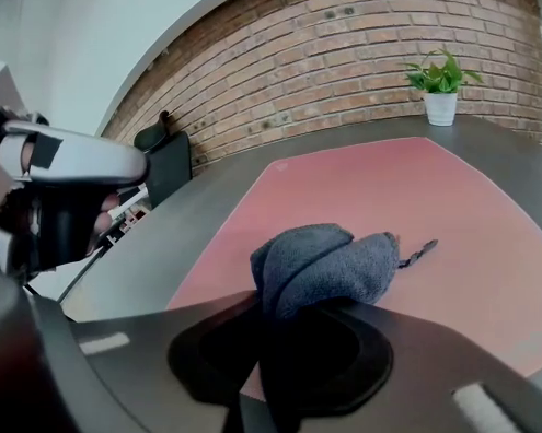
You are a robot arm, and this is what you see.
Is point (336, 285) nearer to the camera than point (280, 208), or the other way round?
point (336, 285)
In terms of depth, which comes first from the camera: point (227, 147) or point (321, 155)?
point (321, 155)
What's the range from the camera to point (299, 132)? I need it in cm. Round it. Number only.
66
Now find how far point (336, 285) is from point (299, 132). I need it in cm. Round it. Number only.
71
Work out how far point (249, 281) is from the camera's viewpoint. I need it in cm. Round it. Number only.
16
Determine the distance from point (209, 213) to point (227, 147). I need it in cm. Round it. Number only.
63
